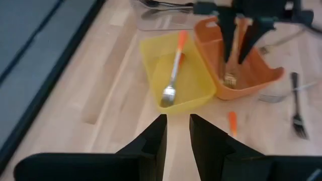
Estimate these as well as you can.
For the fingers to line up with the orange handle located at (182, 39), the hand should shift 3.6 cm right.
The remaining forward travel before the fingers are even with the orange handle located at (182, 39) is 31.9 cm.
